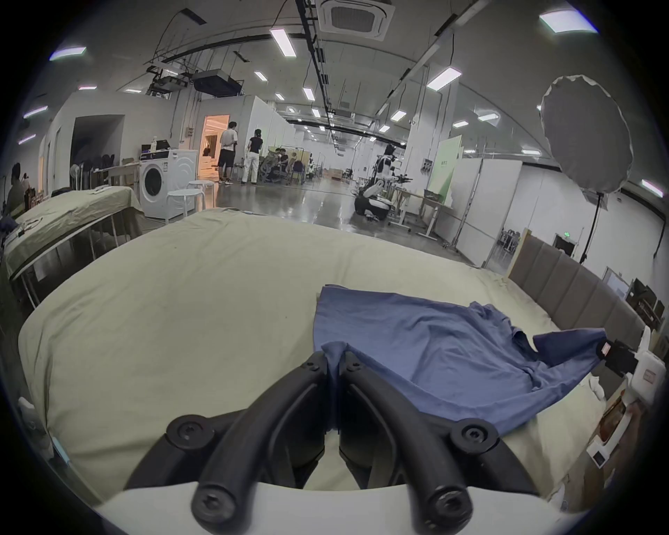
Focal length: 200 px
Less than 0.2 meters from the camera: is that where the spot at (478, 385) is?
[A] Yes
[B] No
[B]
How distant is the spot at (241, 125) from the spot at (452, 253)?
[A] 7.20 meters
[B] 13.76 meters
[A]
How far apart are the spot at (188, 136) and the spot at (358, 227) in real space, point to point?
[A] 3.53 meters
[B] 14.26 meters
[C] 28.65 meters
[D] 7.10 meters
[D]
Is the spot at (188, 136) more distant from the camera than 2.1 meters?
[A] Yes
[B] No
[A]
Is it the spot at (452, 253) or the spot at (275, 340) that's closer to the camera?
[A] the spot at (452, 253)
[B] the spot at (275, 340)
[B]
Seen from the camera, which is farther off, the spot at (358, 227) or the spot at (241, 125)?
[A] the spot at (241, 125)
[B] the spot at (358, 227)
[A]
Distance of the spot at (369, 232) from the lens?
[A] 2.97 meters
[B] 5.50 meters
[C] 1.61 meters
[A]
